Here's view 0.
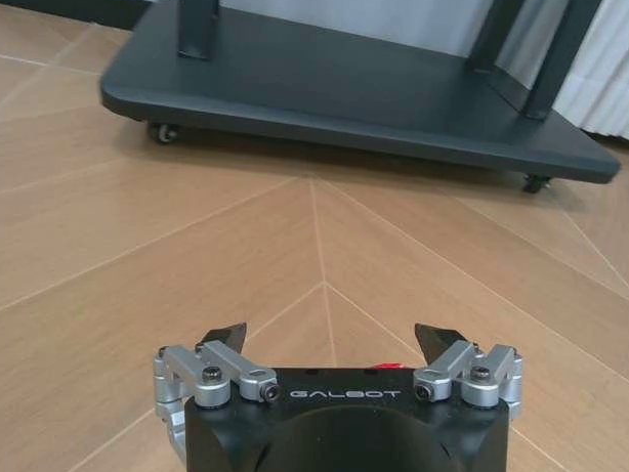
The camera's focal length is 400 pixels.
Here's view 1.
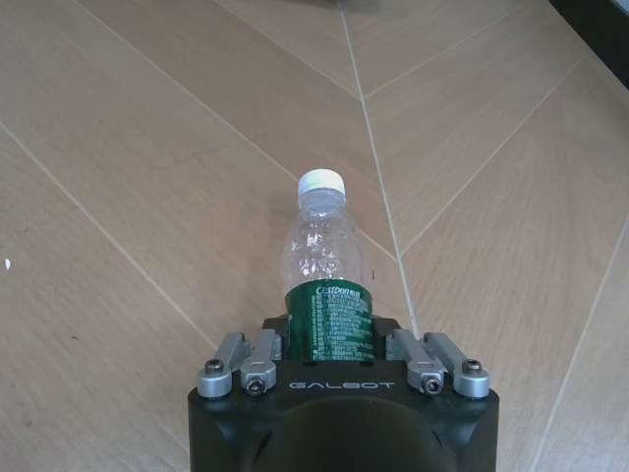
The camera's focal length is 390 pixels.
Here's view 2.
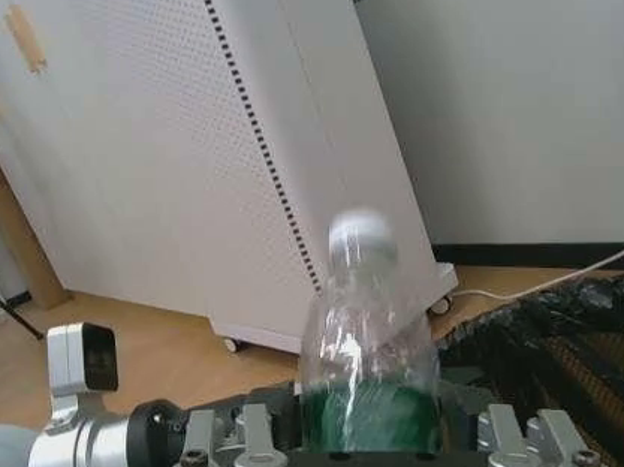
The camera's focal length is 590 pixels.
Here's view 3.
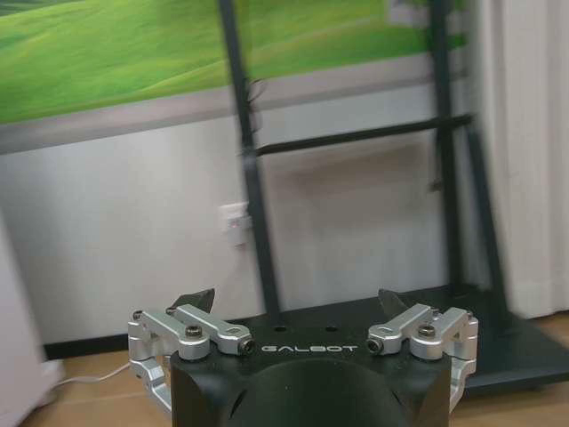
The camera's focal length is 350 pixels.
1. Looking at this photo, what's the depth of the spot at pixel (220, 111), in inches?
39.5 inches.
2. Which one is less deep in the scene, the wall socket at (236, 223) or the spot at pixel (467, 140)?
The spot at pixel (467, 140).
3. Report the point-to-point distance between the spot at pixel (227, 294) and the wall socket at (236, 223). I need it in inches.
9.6 inches.
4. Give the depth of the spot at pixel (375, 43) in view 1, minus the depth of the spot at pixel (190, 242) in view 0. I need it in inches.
3.1 inches.
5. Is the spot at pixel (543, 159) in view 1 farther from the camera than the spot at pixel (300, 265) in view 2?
No.
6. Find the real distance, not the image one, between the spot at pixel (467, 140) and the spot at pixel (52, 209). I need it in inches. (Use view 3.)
46.1 inches.
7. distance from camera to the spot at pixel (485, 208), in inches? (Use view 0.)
22.9 inches.
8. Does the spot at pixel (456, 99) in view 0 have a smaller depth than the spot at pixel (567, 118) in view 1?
No.
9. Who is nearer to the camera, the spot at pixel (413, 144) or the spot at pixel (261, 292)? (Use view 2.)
The spot at pixel (261, 292).
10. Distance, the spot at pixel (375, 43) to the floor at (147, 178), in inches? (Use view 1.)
13.7 inches.
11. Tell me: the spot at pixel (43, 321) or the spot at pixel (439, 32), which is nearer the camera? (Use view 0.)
The spot at pixel (43, 321).
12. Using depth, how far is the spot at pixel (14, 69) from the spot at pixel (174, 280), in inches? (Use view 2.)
33.9 inches.
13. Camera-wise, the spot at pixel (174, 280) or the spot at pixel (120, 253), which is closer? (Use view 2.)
The spot at pixel (174, 280).
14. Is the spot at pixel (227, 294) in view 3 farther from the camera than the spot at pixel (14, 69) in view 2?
No.
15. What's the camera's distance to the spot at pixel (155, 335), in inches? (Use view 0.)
12.6 inches.
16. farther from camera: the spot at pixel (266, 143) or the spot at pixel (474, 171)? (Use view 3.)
The spot at pixel (266, 143).
